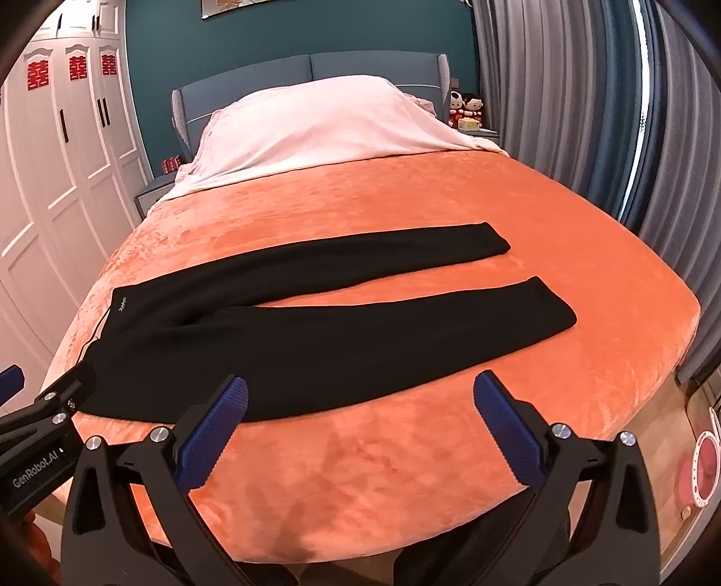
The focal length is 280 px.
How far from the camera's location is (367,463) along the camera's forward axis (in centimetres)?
24.7

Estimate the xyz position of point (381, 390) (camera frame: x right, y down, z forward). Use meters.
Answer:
(0.026, 0.115, 0.312)

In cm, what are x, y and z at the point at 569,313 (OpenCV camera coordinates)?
(33.1, 3.3, 34.5)

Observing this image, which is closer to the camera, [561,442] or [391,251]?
[561,442]

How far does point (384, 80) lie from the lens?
41.18 inches

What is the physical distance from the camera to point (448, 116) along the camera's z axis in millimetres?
1663

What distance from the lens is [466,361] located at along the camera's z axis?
0.324 meters

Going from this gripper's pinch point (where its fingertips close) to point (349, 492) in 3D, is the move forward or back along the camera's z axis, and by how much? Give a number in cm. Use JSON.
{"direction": "forward", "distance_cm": 9.4}

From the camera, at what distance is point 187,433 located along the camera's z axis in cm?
6.8

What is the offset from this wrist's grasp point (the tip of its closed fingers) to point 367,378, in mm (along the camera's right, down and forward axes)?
(9, 66, 191)

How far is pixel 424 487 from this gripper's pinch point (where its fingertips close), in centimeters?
19.3

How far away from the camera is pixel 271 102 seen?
1027 mm

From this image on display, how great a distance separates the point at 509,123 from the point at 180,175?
2.144m

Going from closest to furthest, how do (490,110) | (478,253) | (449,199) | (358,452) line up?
(358,452)
(478,253)
(449,199)
(490,110)

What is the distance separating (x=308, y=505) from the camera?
0.213 m

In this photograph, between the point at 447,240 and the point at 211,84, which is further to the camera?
the point at 211,84

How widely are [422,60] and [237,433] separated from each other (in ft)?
7.144

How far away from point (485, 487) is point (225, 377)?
0.339 metres

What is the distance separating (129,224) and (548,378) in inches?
86.49

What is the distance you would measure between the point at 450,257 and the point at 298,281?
0.917 feet

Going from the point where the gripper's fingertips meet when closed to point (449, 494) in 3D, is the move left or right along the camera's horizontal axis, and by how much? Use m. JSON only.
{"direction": "right", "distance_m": 0.088}

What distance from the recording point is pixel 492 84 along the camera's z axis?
1.520 metres

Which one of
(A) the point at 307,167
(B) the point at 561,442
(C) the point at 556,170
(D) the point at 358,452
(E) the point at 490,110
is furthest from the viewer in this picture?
(E) the point at 490,110

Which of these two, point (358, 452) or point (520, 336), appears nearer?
point (358, 452)

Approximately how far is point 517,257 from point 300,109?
1046 millimetres

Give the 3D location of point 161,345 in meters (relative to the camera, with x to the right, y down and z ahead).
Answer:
(-0.323, 0.087, 0.360)

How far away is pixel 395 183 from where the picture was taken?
822 millimetres
